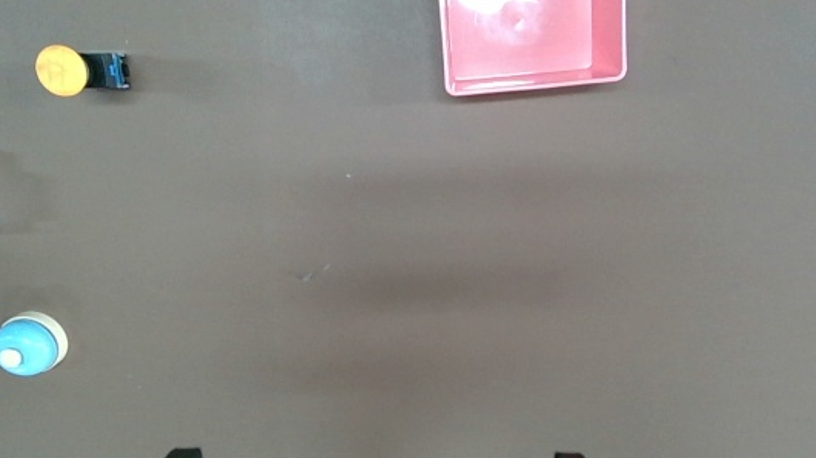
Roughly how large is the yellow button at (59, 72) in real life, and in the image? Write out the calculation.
Real span ≈ 3.7 cm
Endpoints: (45, 87), (78, 54)
Apparent span = sqrt((78 - 45)^2 + (87 - 54)^2) = 47 px
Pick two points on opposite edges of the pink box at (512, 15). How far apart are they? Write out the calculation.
Real span ≈ 15.2 cm
Endpoints: (442, 22), (624, 5)
Apparent span = sqrt((624 - 442)^2 + (22 - 5)^2) = 183 px
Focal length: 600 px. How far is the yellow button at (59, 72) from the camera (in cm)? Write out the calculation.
Distance from the camera = focal length * real span / apparent span = 600 * 3.7 / 47 = 47.2 cm
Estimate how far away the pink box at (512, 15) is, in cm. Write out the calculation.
Distance from the camera = focal length * real span / apparent span = 600 * 15.2 / 183 = 49.8 cm
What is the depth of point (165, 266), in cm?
58.8
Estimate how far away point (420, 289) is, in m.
0.595
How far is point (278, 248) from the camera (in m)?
0.583
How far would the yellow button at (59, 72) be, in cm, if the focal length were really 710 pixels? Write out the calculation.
Distance from the camera = focal length * real span / apparent span = 710 * 3.7 / 47 = 55.9 cm
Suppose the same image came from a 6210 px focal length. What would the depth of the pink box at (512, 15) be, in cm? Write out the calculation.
Distance from the camera = focal length * real span / apparent span = 6210 * 15.2 / 183 = 515.8 cm
